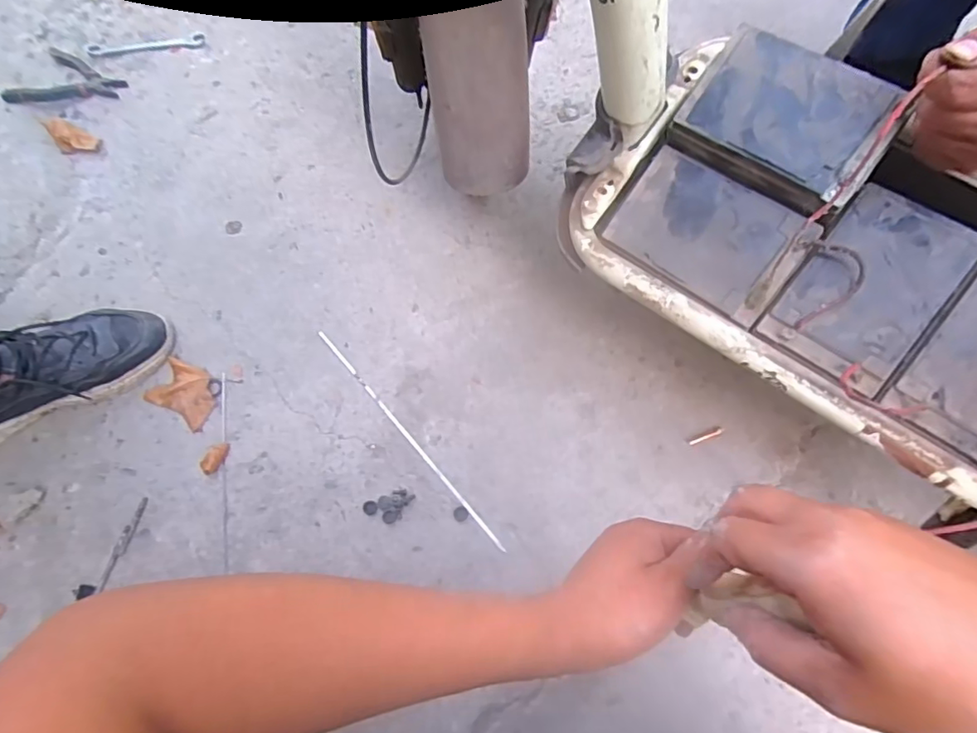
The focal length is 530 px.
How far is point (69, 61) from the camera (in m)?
0.845
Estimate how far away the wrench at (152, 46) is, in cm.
89.9
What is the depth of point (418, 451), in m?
0.628
